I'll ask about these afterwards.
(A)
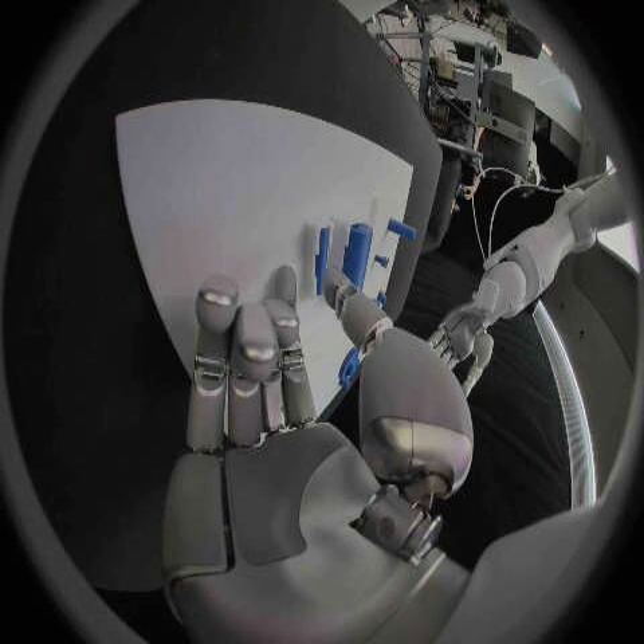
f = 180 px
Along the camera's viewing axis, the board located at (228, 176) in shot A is 74 mm out.
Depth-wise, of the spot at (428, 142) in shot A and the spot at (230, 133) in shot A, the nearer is the spot at (230, 133) in shot A.
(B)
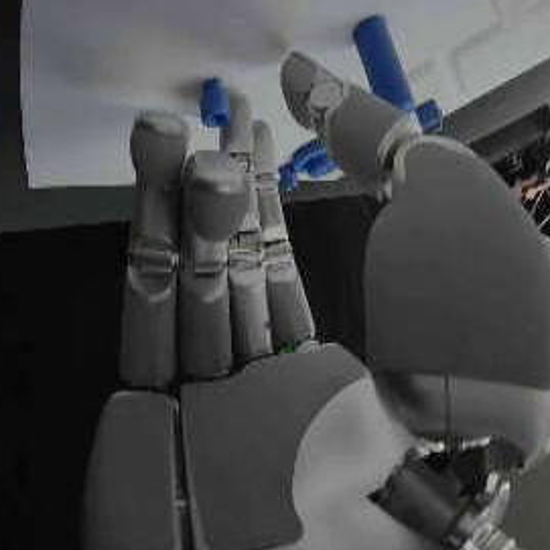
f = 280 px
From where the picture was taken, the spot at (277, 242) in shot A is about 115 mm away.
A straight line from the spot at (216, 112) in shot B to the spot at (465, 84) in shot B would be 245 mm long.
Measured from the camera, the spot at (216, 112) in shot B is 106 mm away.
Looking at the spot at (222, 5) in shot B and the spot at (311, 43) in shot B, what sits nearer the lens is the spot at (222, 5) in shot B.
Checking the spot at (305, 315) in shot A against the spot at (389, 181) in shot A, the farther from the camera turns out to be the spot at (389, 181) in shot A.
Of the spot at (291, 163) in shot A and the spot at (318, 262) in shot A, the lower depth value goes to the spot at (291, 163) in shot A.
